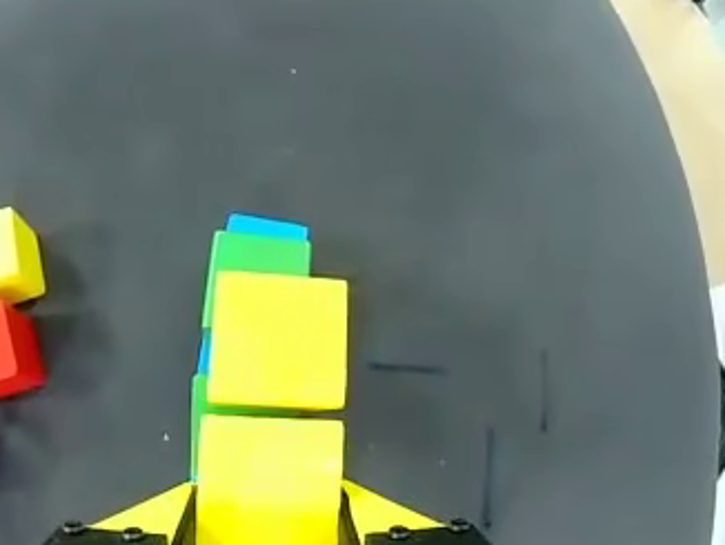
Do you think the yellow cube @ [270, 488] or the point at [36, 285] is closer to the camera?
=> yellow cube @ [270, 488]
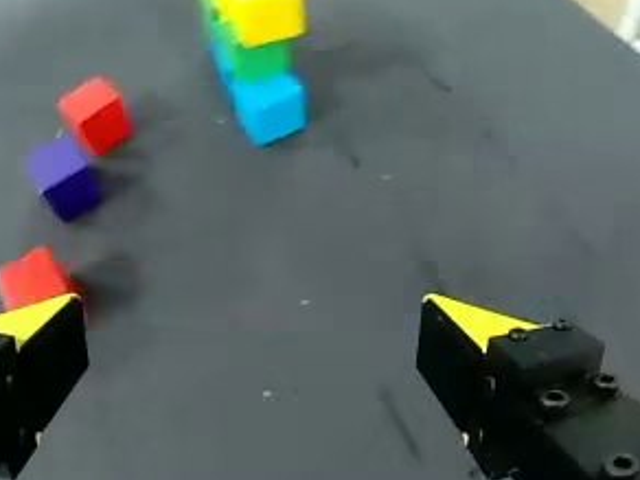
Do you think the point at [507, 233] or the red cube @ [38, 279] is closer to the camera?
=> red cube @ [38, 279]
